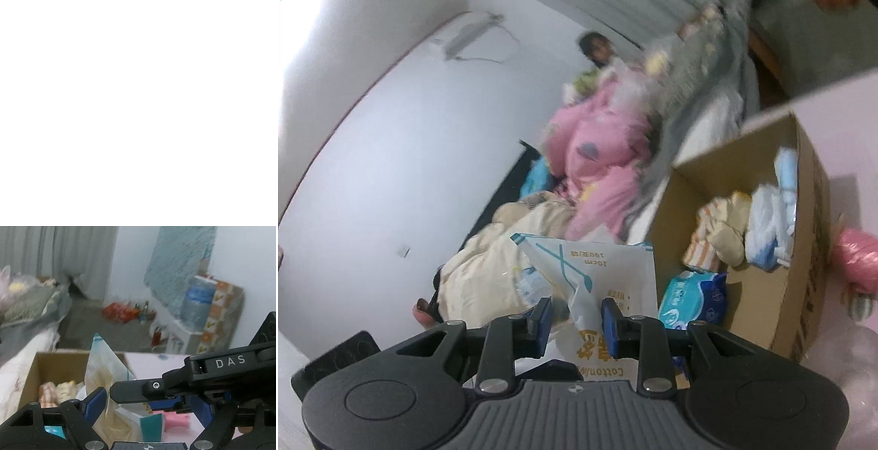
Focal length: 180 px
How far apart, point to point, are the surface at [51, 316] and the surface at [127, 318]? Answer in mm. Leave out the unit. 1560
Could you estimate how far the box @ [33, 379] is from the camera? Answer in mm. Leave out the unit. 345
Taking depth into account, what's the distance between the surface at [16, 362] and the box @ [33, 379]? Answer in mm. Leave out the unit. 93
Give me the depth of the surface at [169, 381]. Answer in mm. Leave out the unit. 113
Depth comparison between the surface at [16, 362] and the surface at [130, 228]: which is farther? surface at [130, 228]
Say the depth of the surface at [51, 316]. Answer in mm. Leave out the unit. 706
